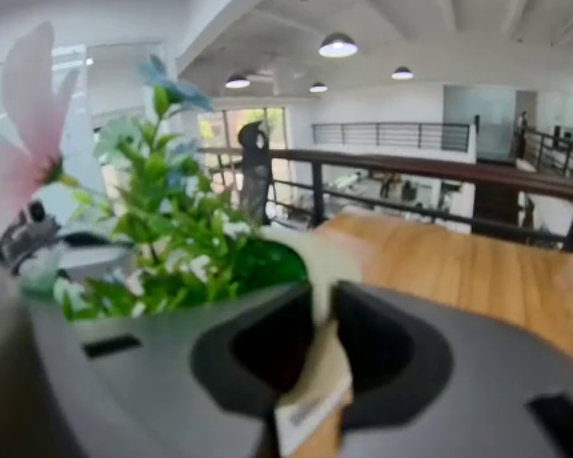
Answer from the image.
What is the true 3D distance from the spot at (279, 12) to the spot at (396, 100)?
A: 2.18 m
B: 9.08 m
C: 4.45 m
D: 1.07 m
C
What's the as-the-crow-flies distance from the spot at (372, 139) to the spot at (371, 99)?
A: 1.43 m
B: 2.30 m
A
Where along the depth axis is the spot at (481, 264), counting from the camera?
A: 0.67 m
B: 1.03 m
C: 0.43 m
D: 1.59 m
C
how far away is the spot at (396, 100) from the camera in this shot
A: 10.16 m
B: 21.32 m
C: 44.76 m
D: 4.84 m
D
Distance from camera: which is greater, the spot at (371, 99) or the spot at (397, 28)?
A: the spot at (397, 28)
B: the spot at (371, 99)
B
